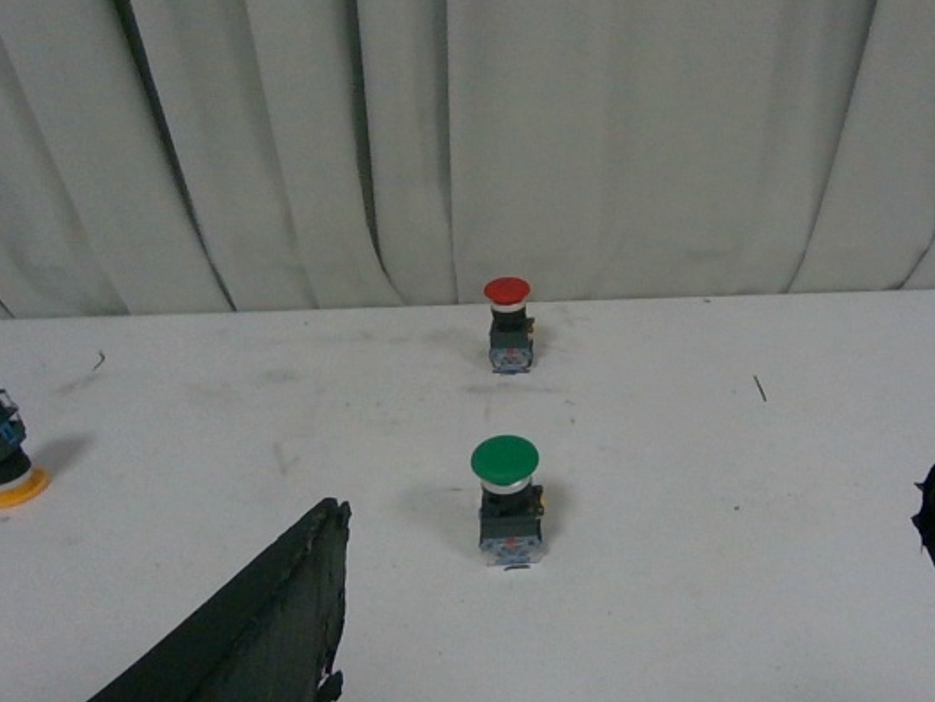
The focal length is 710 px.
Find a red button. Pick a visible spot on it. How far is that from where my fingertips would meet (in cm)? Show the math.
Where the fingertips would meet: pixel (605, 501), depth: about 10.0 cm
Red button: pixel (503, 290), depth: about 57.3 cm
Ahead = object depth - fingertip depth = 57.3 - 10.0 = 47.3 cm
Right of the fingertips: about -4.5 cm
Down from the fingertips: about -6.5 cm
Straight-line distance = sqrt(ahead^2 + right^2 + down^2) = sqrt(47.3^2 + (-4.5)^2 + (-6.5)^2) = 48.0 cm
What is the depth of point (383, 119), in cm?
58.3
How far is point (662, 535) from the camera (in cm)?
44.2
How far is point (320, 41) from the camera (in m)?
0.542
